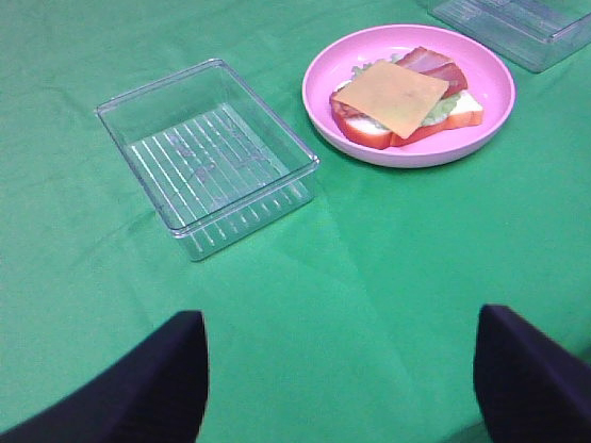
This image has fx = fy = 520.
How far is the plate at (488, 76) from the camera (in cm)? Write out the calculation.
True size ≈ 20.7 cm
Edges: (302, 96), (514, 96)
Size in the image = 514 - 302 = 212 px
Depth = focal length × true size / size in the image = 520 × 20.7 / 212 = 50.8 cm
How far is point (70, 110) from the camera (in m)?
0.57
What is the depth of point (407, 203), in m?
0.47
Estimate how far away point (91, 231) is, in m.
0.46
